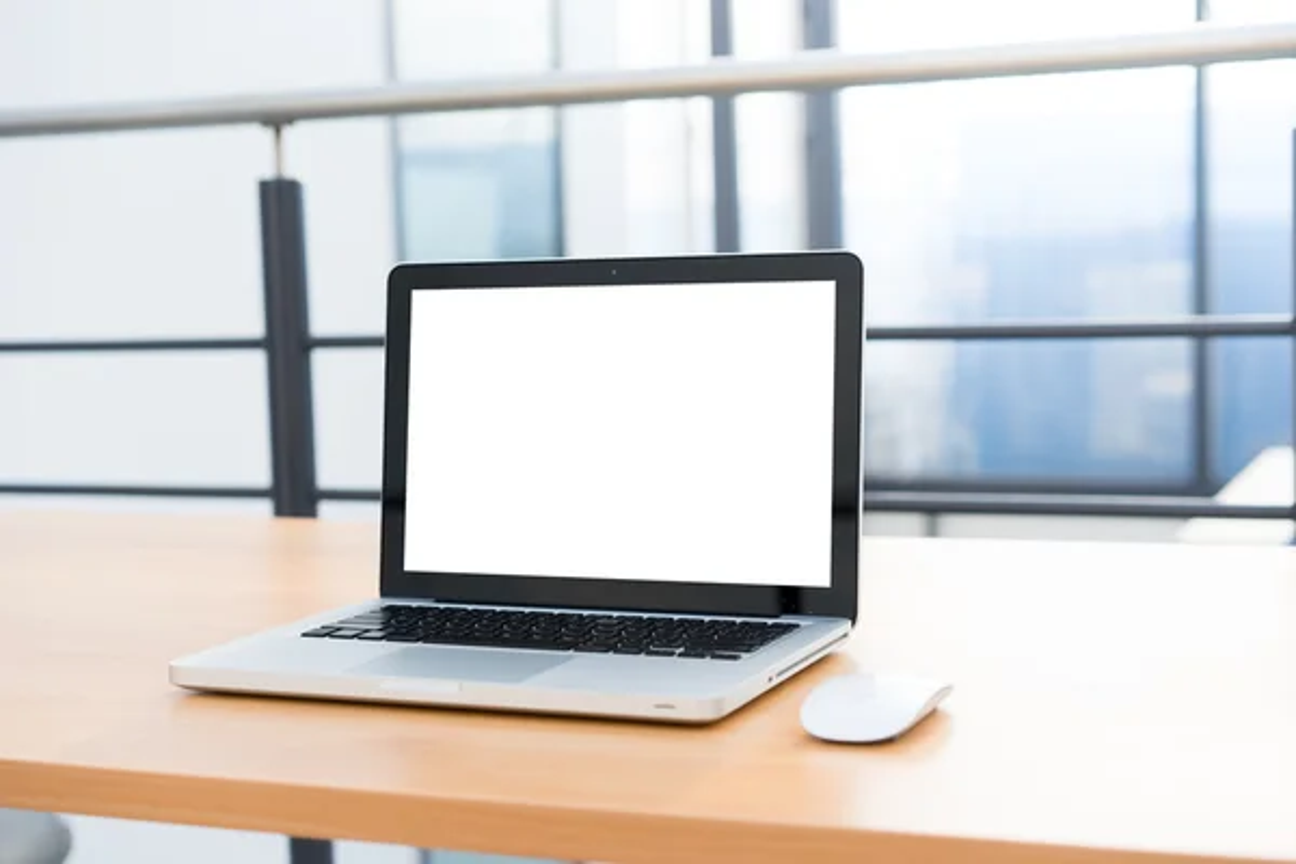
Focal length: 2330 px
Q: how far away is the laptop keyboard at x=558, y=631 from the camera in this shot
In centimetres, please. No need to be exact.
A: 141 cm.
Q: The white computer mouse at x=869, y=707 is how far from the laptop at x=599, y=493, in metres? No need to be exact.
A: 0.32 m.
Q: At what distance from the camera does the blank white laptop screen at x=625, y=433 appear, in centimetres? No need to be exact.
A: 151 cm.
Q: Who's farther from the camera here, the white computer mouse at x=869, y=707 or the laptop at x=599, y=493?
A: The laptop.
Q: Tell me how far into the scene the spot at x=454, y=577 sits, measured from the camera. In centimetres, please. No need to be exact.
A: 152 cm.
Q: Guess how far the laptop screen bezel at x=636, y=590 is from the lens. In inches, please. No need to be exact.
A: 58 in.
